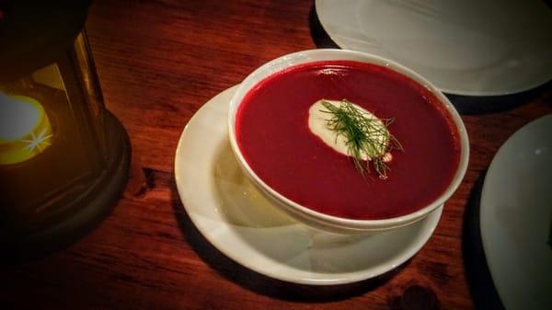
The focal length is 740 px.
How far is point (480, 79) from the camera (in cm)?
58.6
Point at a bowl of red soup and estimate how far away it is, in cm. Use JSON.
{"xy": [348, 140], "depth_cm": 46.2}
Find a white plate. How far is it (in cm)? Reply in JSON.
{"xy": [267, 223], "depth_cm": 47.4}
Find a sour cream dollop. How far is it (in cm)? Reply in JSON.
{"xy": [339, 139], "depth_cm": 46.6}
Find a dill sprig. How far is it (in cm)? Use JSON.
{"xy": [362, 136], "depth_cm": 46.3}
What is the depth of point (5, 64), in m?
0.372
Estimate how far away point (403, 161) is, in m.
0.462
